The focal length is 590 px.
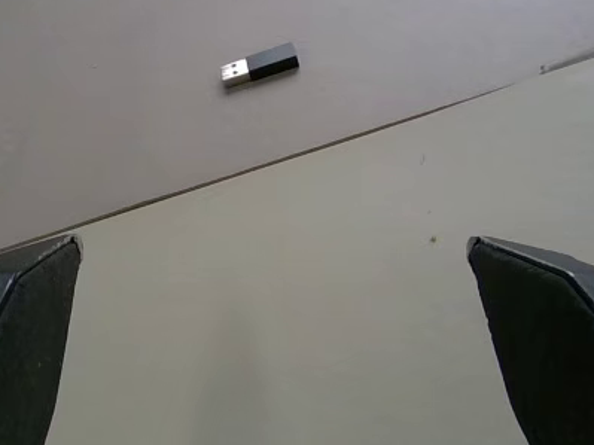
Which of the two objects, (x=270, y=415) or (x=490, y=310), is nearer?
(x=490, y=310)

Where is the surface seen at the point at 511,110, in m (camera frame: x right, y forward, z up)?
(0.070, 0.203, 0.037)

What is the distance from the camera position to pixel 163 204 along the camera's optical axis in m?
0.22

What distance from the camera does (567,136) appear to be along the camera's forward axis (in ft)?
0.62

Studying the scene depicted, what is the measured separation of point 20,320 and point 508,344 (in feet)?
0.24

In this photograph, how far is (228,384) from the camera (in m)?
0.16

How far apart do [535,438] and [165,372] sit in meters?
0.11

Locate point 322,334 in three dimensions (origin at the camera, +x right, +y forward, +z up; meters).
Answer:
(0.007, 0.163, -0.031)

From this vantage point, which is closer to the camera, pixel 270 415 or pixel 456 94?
pixel 270 415

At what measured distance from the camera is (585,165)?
0.18 m

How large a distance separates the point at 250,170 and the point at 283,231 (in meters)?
0.04

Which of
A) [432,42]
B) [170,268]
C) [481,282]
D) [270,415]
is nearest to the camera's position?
[481,282]

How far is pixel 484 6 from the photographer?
24.6cm

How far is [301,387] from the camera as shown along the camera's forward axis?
15.3cm

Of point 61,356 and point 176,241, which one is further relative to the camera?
point 176,241

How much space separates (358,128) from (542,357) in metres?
0.14

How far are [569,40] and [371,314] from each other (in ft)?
0.43

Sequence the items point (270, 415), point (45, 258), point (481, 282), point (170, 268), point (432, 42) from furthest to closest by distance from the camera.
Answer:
point (432, 42)
point (170, 268)
point (270, 415)
point (481, 282)
point (45, 258)

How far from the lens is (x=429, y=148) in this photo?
201 millimetres

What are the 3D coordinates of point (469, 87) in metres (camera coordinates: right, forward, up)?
(0.060, 0.216, 0.048)

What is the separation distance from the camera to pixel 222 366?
0.535 feet

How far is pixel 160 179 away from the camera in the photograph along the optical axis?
0.748 ft

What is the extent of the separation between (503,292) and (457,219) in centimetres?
8.3
